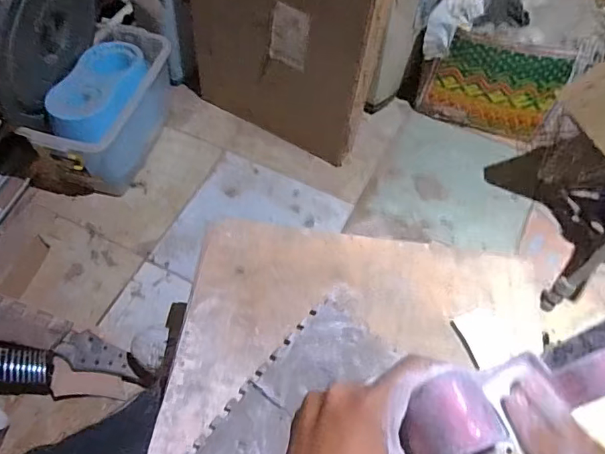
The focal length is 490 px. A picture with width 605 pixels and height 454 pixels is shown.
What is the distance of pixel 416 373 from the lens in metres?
0.32

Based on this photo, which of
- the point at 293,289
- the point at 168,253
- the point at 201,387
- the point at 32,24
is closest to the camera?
the point at 201,387

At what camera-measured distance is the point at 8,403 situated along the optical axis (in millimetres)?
959

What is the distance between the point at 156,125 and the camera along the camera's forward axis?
1.37 m

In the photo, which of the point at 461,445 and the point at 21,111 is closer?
the point at 461,445

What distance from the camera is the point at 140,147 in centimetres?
132.3

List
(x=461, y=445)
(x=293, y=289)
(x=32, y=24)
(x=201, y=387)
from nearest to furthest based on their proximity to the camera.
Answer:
(x=461, y=445), (x=201, y=387), (x=293, y=289), (x=32, y=24)

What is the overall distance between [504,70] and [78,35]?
1052mm

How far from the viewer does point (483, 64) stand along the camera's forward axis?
50.79 inches

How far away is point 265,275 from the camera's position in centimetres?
75.5

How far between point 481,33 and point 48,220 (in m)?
1.17

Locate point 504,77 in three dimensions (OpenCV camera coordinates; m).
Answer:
(0.489, -0.365, 1.303)

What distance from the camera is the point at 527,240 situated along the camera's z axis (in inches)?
51.29

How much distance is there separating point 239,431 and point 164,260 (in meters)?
0.66

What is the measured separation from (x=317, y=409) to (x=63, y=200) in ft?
3.78

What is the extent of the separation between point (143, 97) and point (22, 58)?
0.33 meters

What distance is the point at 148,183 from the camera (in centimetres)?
130.5

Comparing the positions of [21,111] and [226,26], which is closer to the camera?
[21,111]

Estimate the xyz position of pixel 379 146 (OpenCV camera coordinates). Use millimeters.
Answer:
(202, -217, 1393)

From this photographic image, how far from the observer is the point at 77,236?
3.976 feet

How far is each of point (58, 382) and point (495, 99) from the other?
4.124ft

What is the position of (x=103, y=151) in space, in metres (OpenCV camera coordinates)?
(-0.503, -0.188, 1.190)

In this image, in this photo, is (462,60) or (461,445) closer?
(461,445)
